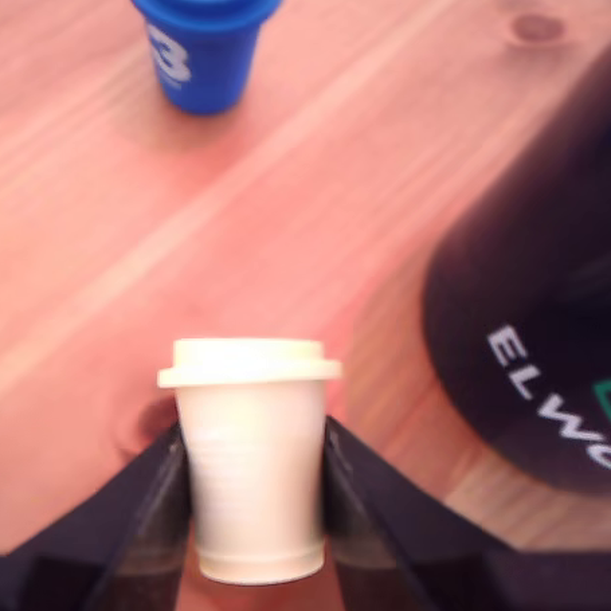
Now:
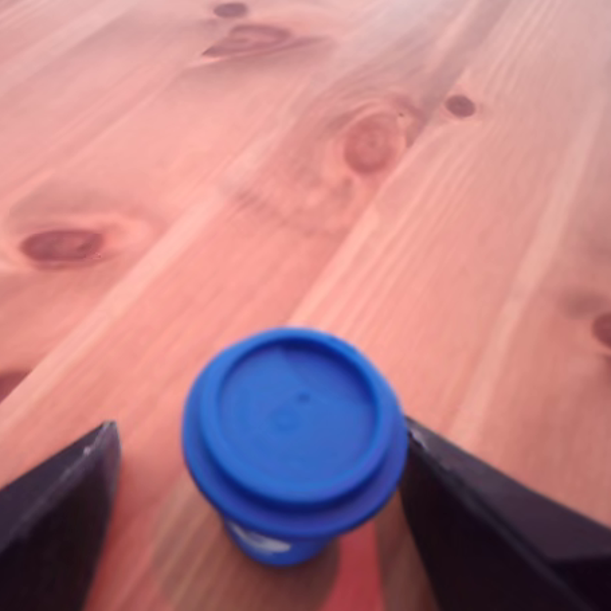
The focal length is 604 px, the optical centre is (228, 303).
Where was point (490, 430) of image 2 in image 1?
[386, 70]
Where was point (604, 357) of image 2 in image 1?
[509, 45]
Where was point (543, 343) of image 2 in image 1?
[465, 21]
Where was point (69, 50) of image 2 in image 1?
out of view
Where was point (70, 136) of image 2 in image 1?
out of view
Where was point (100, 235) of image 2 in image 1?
out of view
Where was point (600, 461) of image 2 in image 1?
[460, 111]
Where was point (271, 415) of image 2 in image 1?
out of view
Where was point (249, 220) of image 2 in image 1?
out of view
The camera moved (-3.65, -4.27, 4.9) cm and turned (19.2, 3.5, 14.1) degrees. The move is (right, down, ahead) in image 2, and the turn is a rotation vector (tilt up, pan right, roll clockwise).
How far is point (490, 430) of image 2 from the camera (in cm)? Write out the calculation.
Match in image 1: (386, 70)
Lens distortion: small
Without the rotation = (386, 70) rotated by (-19.2, -3.5, -14.1) degrees = (305, 259)
Parallax in x = 305 - 490 = -185 px
Pixels from centre = 305 - 228 = 77 px
Depth = (focal length * move right - pixels from centre * move ahead) / parallax = (604 * (-3.65) - 77 * 4.9) / (-185) = (-2204.6 - 377.3) / (-185) = -2581.9 / (-185) = 14.0 cm
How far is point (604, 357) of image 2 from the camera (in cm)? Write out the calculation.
Match in image 1: (509, 45)
Lens distortion: small
Without the rotation = (509, 45) rotated by (-19.2, -3.5, -14.1) degrees = (403, 215)
Parallax in x = 403 - 604 = -201 px
Pixels from centre = 403 - 228 = 175 px
Depth = (focal length * move right - pixels from centre * move ahead) / parallax = (604 * (-3.65) - 175 * 4.9) / (-201) = (-2204.6 - 857.5) / (-201) = -3062.1 / (-201) = 15.2 cm
